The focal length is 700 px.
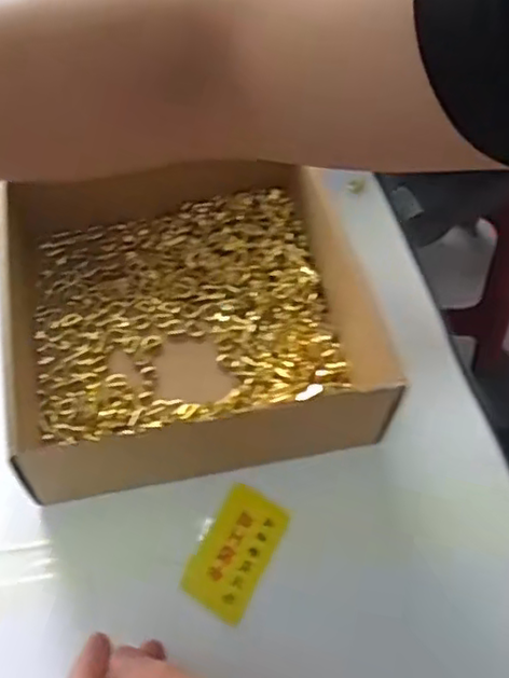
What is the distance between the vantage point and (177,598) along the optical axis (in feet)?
1.289

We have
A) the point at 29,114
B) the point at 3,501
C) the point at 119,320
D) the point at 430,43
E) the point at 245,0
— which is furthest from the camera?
the point at 119,320

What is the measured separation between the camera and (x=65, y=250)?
1.563 ft

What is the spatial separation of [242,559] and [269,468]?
5.5 centimetres

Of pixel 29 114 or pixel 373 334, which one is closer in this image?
pixel 29 114

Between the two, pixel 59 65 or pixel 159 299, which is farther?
pixel 159 299

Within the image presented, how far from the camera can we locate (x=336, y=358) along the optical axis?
439 mm

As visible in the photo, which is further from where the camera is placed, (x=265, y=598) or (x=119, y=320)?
(x=119, y=320)

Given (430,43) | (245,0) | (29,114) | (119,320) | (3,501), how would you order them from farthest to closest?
(119,320), (3,501), (29,114), (245,0), (430,43)

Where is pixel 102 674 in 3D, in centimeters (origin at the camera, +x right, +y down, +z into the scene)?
(-6.8, 14.6, 32.2)

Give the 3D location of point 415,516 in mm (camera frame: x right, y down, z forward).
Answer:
(87, 97, 422)

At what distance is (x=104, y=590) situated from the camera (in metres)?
0.382

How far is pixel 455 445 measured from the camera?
424 millimetres

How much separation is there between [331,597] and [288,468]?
0.231 ft

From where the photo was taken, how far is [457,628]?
408 mm

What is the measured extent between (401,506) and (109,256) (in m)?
0.239

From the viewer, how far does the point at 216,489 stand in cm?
40.9

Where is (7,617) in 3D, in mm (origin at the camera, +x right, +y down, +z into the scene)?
(-127, 141, 363)

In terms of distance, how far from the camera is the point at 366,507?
42.3 cm

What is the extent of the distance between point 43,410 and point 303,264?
18.9 cm

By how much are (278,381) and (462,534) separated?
0.127 meters

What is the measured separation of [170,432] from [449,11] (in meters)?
0.268

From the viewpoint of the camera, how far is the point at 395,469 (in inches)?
16.74
